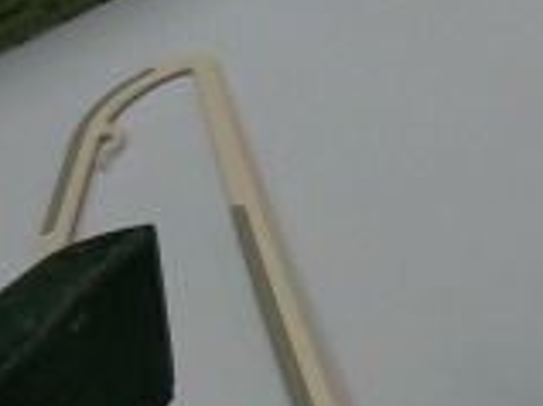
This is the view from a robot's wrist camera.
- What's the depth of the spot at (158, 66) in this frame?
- The spot at (158, 66) is at a depth of 416 millimetres.
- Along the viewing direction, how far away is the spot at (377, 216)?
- The camera sees the spot at (377, 216) at a depth of 289 millimetres.
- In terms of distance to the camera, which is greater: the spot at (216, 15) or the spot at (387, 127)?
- Comparing the spot at (387, 127) and the spot at (216, 15), the more distant object is the spot at (216, 15).
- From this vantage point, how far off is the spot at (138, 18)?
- The depth of the spot at (138, 18) is 462 millimetres.
